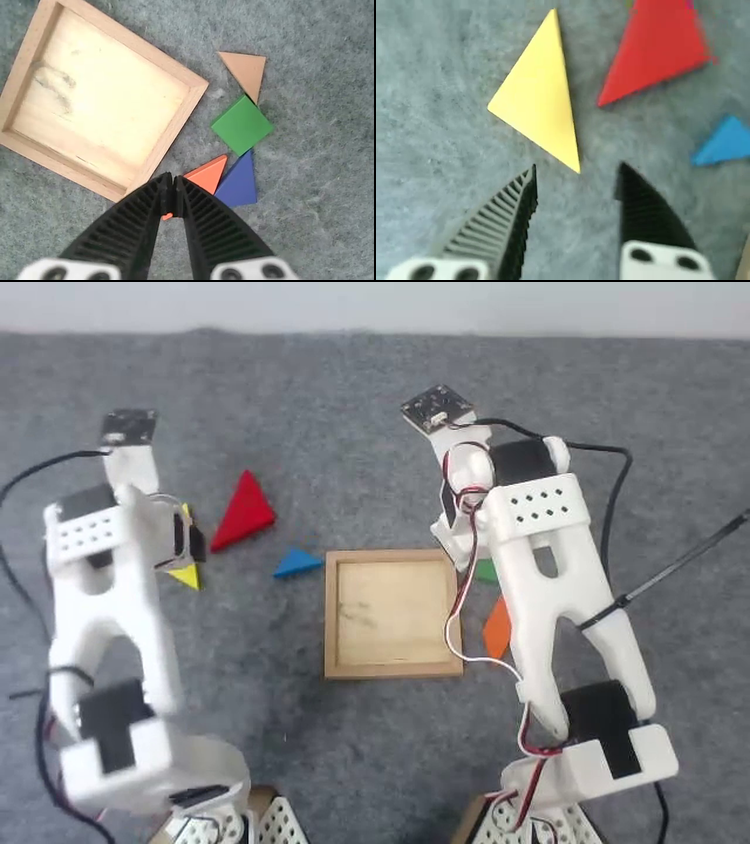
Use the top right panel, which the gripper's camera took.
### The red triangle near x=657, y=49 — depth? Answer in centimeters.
14.2 cm

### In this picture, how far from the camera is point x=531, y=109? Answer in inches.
6.0 in

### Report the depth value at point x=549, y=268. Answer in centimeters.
18.0 cm

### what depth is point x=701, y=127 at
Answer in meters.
0.150 m

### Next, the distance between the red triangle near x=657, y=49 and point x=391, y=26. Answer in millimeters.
142 mm

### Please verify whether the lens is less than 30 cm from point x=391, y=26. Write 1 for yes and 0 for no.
1

